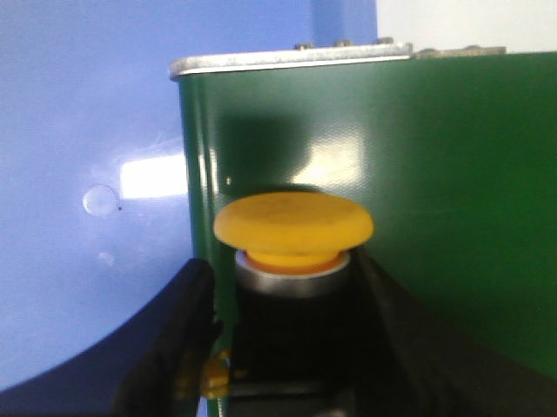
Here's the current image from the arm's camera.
Query: In this picture, how far from the camera is the green belt located at (452, 192), in inches?
Result: ~5.9 inches
Query: More than 4.8 inches between the camera and pixel (535, 31)? (Y/N)
Result: Y
Query: Find the depth of the button located at (293, 224). Use inches.
Result: ~4.2 inches
Query: Give me the depth of pixel (461, 404). Use inches.
Result: ~2.4 inches
Query: What is the depth value of pixel (294, 212), in inches?
Result: ~4.6 inches
Query: depth of pixel (262, 328)
Use inches.
Result: ~4.2 inches
Query: Looking at this photo, what's the depth of pixel (355, 255), in inches?
Result: ~4.7 inches
